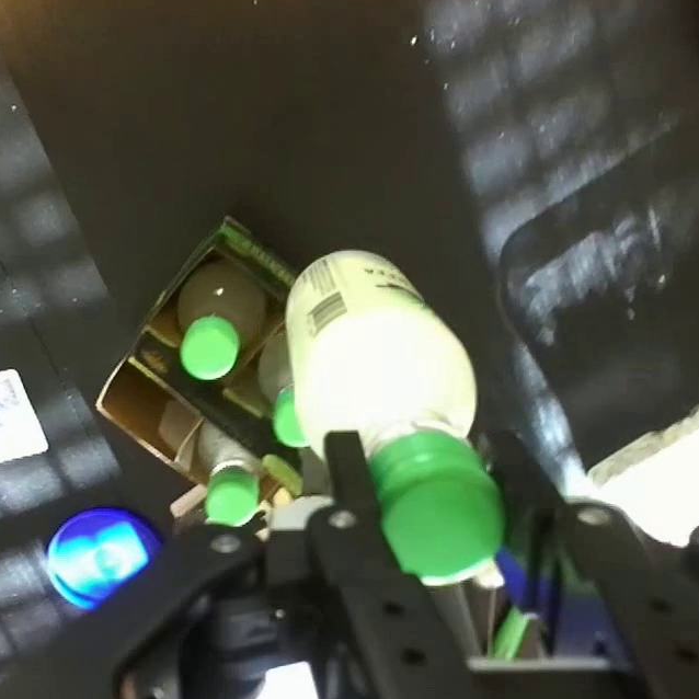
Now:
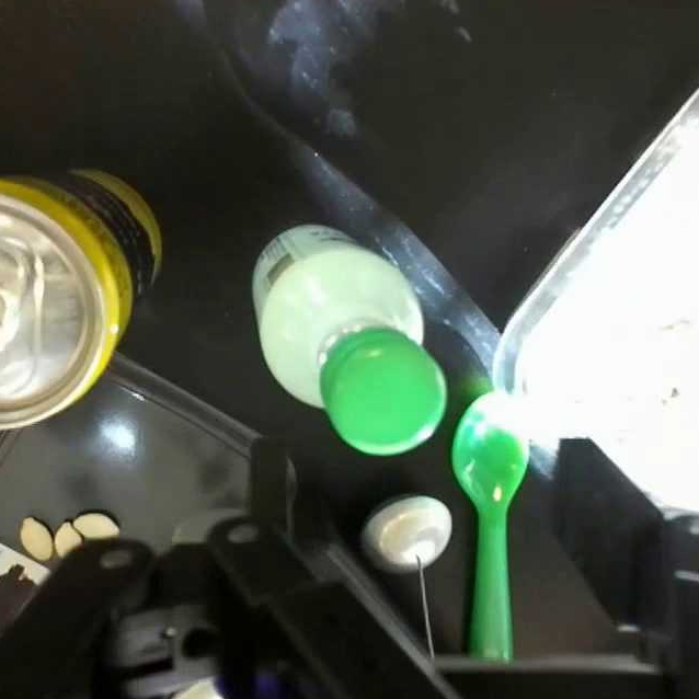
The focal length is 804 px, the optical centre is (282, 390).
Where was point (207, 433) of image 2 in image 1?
hidden
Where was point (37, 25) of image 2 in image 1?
[407, 237]
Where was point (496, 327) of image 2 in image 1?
[584, 469]
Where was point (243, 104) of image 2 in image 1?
[498, 311]
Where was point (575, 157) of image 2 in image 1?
[664, 395]
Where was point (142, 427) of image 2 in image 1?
hidden
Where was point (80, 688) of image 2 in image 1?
on the gripper
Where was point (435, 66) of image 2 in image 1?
[608, 325]
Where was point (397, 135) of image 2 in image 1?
[573, 353]
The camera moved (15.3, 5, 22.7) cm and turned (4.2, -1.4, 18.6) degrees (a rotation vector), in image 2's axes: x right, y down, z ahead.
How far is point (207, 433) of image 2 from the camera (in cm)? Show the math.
In image 1: hidden, so can't triangulate
Depth by eye ~ 34.6 cm
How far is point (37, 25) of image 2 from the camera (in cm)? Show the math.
In image 1: (407, 237)
Lens distortion: small
With the camera's turn undone = (407, 237) rotated by (-4.2, 1.4, -18.6) degrees = (380, 261)
Shift in x = 380 - 37 = 343 px
Pixels from centre = 380 - 282 = 98 px
Depth = (focal length * move right - pixels from centre * move ahead) / shift = (804 * 15.3 - 98 * 22.7) / 343 = (12301.2 - 2224.6) / 343 = 10076.6 / 343 = 29.4 cm
